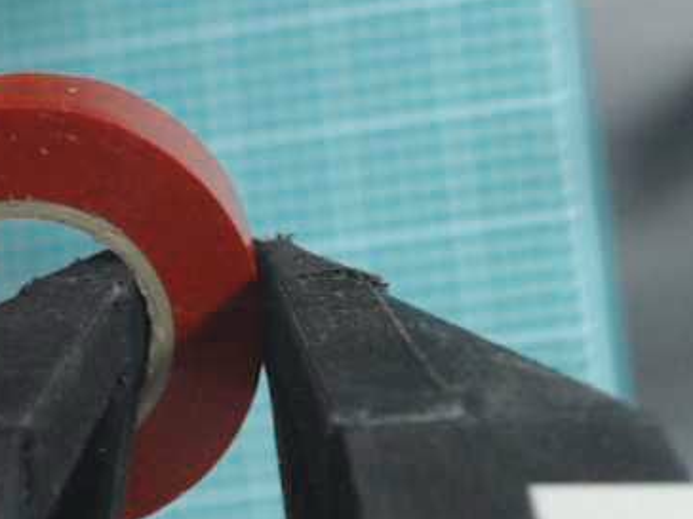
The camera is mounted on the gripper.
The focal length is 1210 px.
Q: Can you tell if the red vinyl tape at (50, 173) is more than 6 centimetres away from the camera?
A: Yes.
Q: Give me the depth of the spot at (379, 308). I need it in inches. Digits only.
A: 4.9
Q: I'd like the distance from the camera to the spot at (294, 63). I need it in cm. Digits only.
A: 53.4
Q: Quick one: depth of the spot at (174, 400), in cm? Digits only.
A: 14.9
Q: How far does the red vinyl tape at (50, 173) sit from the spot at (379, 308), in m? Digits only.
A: 0.041
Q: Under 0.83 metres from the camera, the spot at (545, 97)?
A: Yes.
